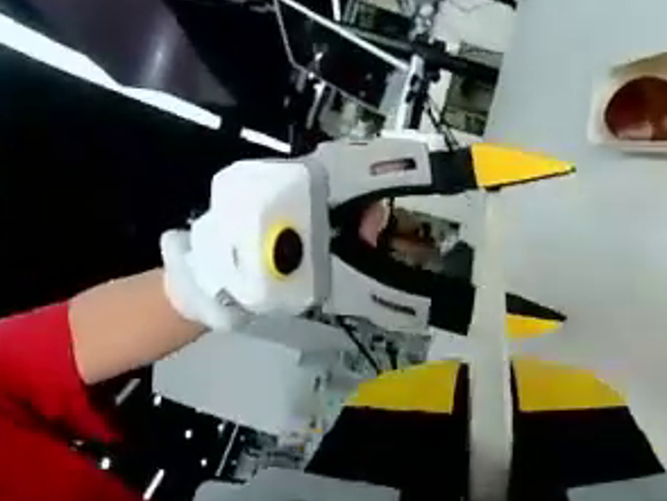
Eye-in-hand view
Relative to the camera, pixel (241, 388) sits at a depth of 4.288 metres.
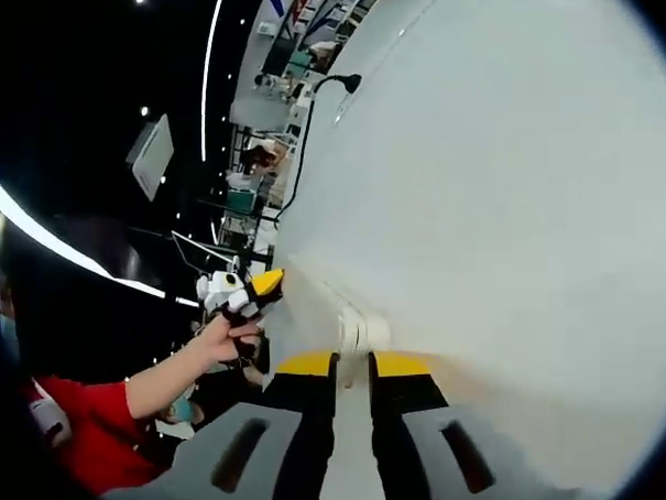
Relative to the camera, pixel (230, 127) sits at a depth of 5.189 metres.
